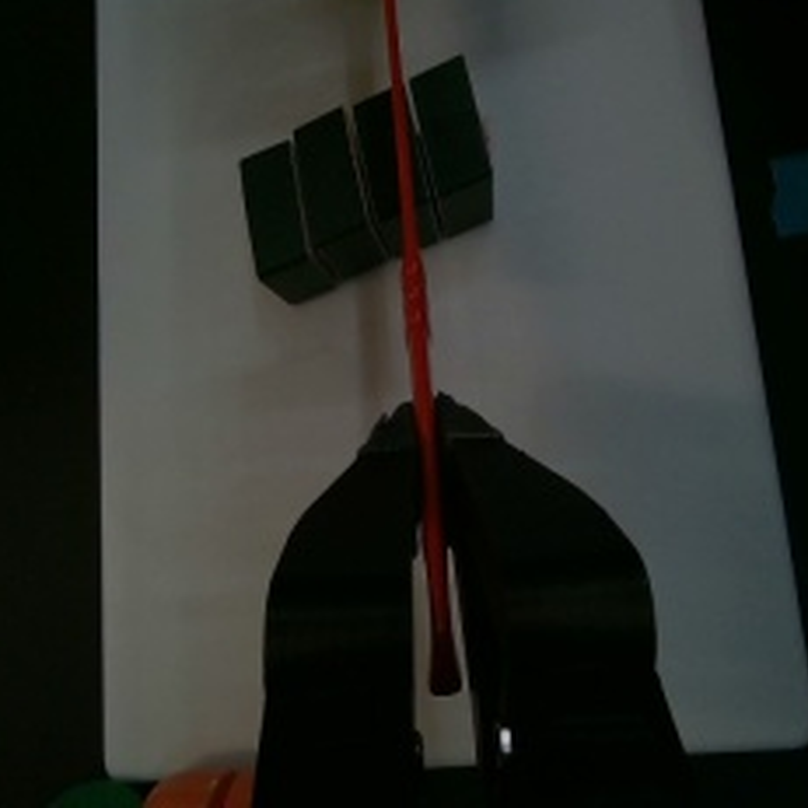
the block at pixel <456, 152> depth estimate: 0.183 meters
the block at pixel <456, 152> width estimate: 0.021 meters
